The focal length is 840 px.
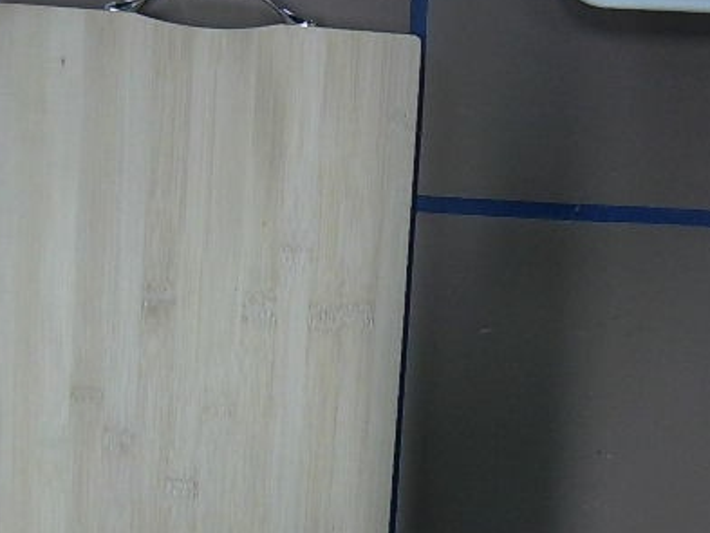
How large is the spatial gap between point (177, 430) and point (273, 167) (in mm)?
165

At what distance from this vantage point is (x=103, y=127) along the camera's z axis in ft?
1.60

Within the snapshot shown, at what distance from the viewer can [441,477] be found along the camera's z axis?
1.668 ft

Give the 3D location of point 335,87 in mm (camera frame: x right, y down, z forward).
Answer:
(-11, -102, 483)

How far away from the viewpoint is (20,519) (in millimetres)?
508

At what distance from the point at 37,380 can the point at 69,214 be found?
9.9 centimetres

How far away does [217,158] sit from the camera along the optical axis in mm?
488

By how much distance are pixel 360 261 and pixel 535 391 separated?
0.13 meters

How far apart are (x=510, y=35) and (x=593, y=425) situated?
0.783 ft

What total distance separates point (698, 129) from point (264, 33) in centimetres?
25.9

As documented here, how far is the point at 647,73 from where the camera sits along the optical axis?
19.04 inches

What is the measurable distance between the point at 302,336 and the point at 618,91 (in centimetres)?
23.5

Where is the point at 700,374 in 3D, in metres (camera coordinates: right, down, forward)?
(0.210, 0.066, 0.496)

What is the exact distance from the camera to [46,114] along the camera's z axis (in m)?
0.49

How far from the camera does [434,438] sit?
50.6cm

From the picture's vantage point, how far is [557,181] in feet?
1.61

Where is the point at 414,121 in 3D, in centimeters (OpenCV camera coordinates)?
(3.5, -8.4, 48.4)

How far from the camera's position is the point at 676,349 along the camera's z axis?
0.50 metres
